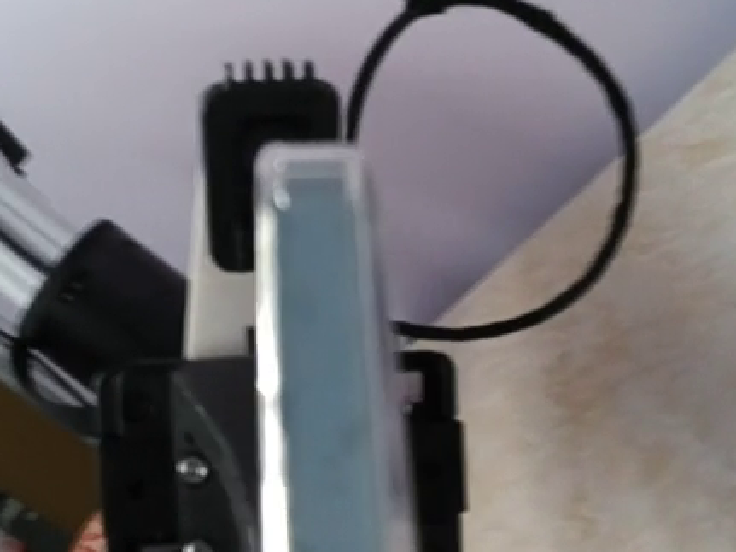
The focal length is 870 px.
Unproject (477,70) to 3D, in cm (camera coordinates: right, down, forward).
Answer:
(9.2, -17.3, 72.4)

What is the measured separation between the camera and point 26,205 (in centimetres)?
39.8

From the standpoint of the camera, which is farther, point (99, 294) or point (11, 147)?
point (11, 147)

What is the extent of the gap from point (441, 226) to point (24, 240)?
459 millimetres

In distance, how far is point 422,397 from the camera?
0.247 meters

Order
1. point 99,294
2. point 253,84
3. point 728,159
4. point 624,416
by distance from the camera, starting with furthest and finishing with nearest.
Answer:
1. point 728,159
2. point 624,416
3. point 99,294
4. point 253,84

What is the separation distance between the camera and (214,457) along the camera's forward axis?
7.46 inches

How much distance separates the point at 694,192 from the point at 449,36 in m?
0.246

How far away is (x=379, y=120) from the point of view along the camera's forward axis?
2.438 ft

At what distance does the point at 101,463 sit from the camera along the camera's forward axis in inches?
8.80

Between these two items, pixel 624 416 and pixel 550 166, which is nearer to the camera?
pixel 624 416

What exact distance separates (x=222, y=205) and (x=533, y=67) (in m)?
0.559

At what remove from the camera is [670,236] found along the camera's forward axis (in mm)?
575

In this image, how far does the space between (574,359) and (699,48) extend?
1.058 ft

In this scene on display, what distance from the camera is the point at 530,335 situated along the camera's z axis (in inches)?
25.01

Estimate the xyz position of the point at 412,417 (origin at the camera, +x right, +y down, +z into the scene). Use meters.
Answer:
(0.013, 0.041, 0.248)

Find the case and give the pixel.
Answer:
(323, 399)

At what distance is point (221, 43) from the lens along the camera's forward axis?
71.2 centimetres
